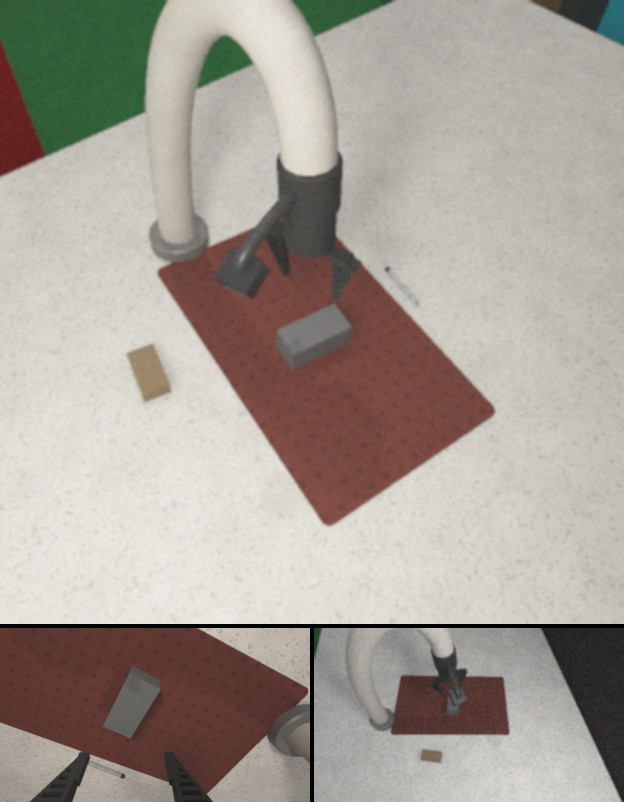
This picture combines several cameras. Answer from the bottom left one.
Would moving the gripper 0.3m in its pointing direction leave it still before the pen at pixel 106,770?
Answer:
no
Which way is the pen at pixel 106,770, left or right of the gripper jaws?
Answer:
Should be left.
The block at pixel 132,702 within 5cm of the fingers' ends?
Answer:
no
